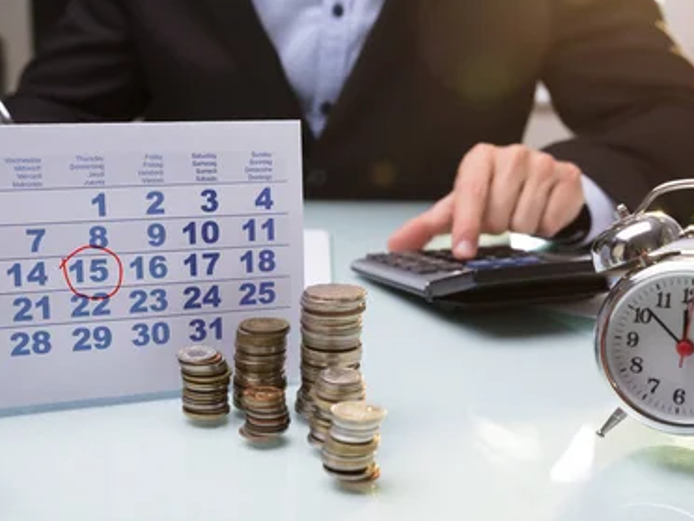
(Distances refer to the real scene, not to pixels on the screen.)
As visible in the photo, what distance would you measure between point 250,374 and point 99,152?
0.17m

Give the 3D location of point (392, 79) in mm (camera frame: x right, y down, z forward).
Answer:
(80, -320, 1584)

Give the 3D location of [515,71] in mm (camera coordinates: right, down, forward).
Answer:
(318, -357, 1716)

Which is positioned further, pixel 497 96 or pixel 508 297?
pixel 497 96

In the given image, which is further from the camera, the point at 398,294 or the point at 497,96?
the point at 497,96

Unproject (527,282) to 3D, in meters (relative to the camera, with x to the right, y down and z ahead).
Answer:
(0.15, 0.02, 0.74)

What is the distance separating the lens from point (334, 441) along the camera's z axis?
0.45m

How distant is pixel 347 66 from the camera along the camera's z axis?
5.24ft

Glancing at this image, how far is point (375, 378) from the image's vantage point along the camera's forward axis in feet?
2.04

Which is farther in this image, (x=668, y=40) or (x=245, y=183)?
(x=668, y=40)

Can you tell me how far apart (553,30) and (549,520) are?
1.40m

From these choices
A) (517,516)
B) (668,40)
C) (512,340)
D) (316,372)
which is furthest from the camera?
(668,40)

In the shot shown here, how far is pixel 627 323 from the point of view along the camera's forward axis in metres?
0.54

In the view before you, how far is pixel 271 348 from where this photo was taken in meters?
0.54

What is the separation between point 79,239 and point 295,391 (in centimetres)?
17

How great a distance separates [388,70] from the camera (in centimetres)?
156

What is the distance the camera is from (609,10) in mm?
1586

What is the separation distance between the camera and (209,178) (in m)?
0.58

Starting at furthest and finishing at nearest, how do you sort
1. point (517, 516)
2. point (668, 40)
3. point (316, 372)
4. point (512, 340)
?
point (668, 40) → point (512, 340) → point (316, 372) → point (517, 516)

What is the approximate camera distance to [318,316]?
21.1 inches

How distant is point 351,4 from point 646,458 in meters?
1.22

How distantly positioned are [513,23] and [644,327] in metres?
1.24

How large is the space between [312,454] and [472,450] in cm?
9
